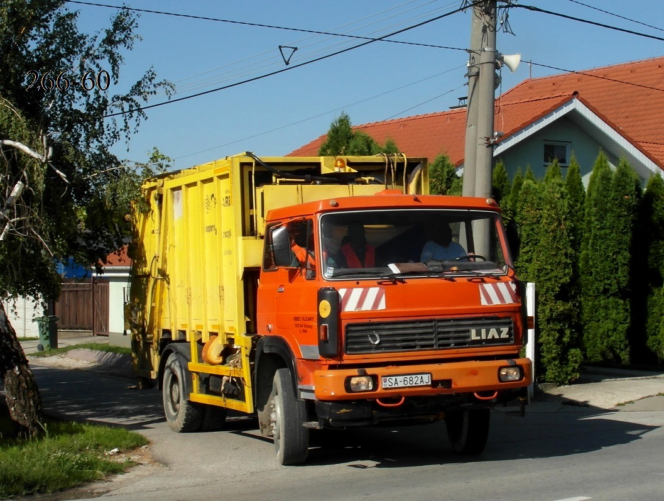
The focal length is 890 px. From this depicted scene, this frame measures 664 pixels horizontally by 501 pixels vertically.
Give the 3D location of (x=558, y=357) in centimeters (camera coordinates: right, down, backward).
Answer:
(356, 168, -1390)

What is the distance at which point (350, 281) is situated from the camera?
26.2ft

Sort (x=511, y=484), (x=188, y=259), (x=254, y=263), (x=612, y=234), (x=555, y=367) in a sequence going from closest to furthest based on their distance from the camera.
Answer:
(x=511, y=484) → (x=254, y=263) → (x=188, y=259) → (x=555, y=367) → (x=612, y=234)

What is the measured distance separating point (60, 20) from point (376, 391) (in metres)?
7.16

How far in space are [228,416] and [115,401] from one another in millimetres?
3141

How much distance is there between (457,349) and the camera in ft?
26.7

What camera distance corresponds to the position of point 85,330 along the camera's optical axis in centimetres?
3144

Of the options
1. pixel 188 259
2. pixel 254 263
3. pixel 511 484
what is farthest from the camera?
pixel 188 259

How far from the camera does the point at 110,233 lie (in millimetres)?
12961

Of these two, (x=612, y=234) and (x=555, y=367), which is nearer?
(x=555, y=367)

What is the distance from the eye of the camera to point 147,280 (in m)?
12.9

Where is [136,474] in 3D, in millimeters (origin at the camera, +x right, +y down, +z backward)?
(-1942, 2230, -8812)

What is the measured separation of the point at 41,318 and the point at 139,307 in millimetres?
12018

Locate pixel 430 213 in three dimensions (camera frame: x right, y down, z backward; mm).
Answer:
(960, -361, -8625)

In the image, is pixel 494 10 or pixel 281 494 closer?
pixel 281 494

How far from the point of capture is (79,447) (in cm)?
946

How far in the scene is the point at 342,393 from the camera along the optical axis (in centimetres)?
770

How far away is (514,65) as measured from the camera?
1312 cm

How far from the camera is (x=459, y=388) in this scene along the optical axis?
799cm

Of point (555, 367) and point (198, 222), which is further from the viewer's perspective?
point (555, 367)

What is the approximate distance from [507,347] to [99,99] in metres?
6.88

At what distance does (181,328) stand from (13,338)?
2.28 m

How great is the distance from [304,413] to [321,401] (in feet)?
1.93
